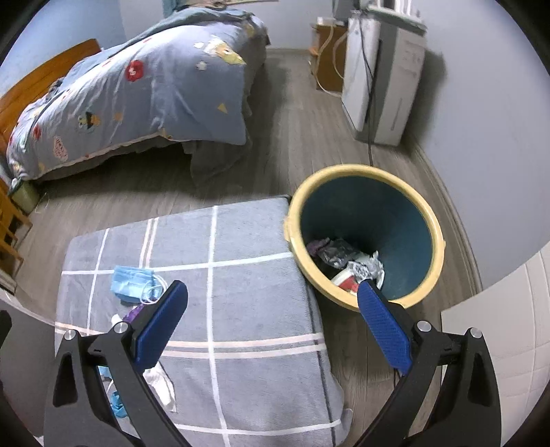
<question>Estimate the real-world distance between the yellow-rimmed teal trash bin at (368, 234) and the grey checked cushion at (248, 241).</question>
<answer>Close to 0.299 m.</answer>
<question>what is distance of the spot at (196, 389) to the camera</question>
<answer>About 0.198 m.</answer>
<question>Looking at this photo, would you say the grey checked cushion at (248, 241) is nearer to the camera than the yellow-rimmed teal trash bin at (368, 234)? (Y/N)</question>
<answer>Y</answer>
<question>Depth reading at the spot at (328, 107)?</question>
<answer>1.061 m, roughly.</answer>
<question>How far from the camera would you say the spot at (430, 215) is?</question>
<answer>0.287 m.</answer>
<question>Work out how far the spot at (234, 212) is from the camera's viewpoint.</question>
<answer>Somewhere near 0.350 m.</answer>
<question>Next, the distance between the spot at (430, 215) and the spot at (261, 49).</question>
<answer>1.787 m</answer>
